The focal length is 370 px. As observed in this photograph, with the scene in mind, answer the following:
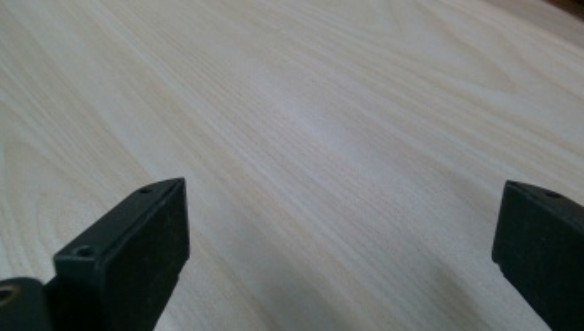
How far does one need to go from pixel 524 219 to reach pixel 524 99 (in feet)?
0.293

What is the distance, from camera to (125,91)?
177 mm

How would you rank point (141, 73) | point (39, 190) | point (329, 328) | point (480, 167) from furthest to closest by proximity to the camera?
1. point (141, 73)
2. point (39, 190)
3. point (480, 167)
4. point (329, 328)

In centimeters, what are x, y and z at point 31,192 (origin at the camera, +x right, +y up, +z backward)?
(-10.8, -1.1, -15.4)

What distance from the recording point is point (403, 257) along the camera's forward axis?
0.396 feet

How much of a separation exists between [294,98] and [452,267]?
9.3 cm

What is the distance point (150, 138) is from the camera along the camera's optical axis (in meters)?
0.160

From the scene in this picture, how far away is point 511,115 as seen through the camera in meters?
0.143

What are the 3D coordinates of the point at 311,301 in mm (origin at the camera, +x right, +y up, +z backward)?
(6, -44, -118)

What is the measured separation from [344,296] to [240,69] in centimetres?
11.3

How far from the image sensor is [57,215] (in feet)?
0.482

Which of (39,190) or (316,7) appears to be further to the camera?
(316,7)

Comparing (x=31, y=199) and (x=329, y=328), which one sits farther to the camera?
(x=31, y=199)

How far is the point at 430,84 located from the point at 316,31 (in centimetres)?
6.3

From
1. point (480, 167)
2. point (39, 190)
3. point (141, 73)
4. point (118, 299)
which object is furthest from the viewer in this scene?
point (141, 73)

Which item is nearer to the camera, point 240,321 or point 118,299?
point 118,299

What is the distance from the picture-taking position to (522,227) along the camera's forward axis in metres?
0.080

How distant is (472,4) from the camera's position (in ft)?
0.585

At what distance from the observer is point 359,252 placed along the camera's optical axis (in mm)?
124

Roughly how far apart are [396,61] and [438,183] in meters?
0.064

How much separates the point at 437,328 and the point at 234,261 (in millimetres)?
69

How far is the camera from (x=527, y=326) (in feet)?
0.346

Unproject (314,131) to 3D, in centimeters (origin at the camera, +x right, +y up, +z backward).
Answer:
(1.0, 1.4, -15.1)
